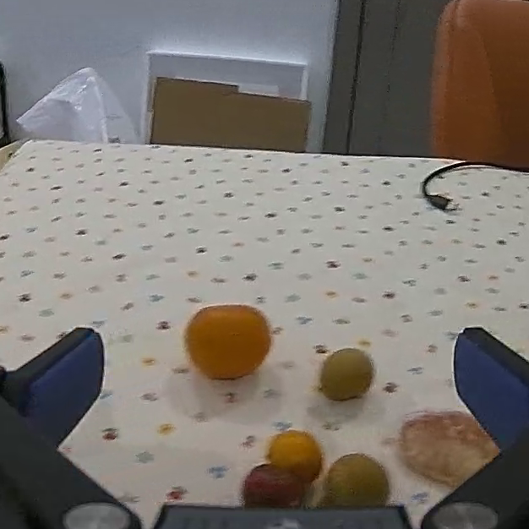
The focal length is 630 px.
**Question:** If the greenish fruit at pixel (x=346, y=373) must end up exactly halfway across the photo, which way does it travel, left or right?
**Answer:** Left.

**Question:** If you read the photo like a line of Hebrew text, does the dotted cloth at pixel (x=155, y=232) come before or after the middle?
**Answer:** After.

